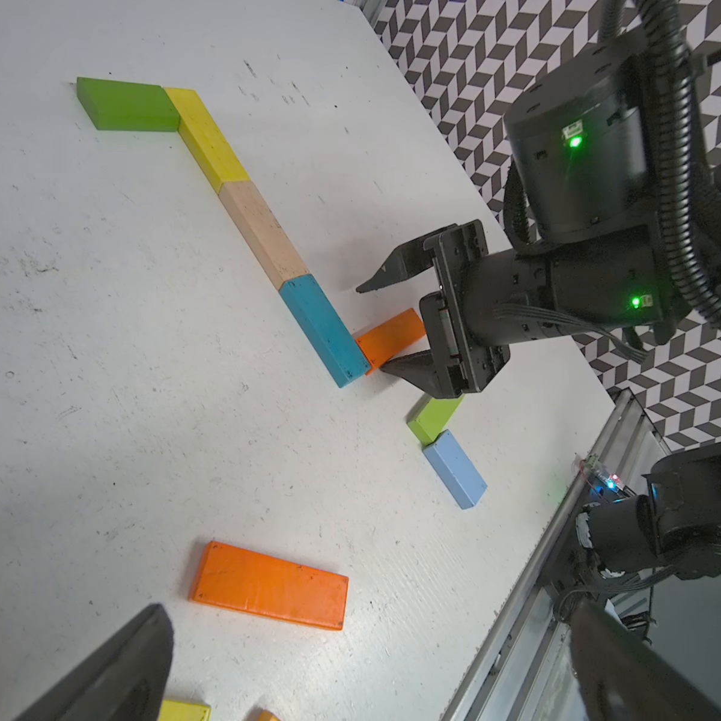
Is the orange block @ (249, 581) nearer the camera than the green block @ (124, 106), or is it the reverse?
The orange block.

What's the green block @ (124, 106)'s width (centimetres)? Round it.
About 4 cm.

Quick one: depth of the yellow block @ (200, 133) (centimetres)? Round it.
About 33 cm.

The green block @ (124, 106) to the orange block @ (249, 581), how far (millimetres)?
About 325 mm.

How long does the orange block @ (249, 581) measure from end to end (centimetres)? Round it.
About 9 cm.

